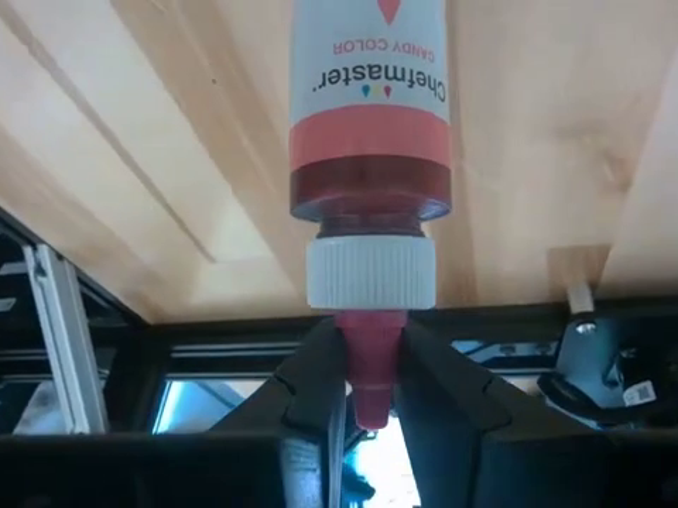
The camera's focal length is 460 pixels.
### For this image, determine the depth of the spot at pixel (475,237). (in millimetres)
Roughly 237mm from the viewpoint.

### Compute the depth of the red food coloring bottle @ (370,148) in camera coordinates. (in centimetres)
Roughly 8.7cm.

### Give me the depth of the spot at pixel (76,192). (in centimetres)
Roughly 23.5cm.

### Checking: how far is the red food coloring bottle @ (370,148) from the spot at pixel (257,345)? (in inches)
~10.4in

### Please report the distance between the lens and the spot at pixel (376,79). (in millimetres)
89mm, roughly.

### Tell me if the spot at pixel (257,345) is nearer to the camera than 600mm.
Yes.

